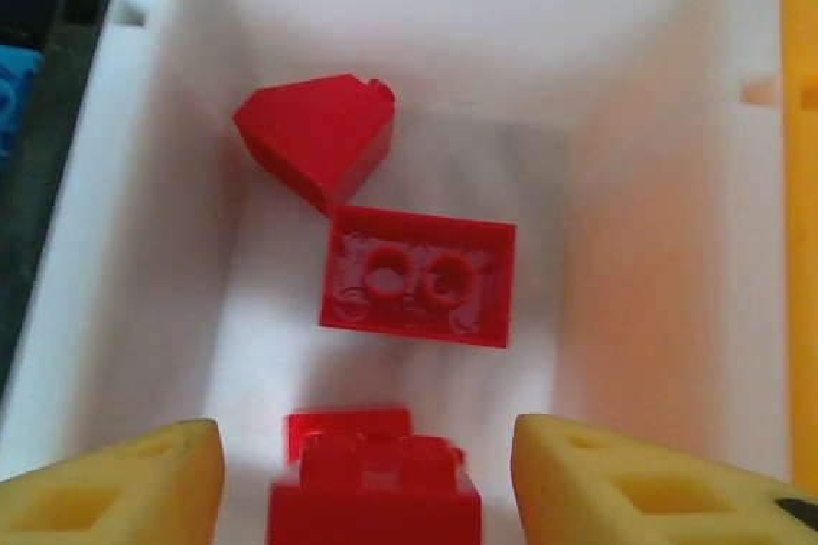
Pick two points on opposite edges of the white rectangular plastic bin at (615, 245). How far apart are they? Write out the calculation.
Actual size ≈ 12.4 cm
Edge pixels: (51, 229), (782, 229)
Size in the image = 782 - 51 = 731 px
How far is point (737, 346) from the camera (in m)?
0.093
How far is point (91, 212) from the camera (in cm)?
9.6
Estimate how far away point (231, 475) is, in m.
0.156
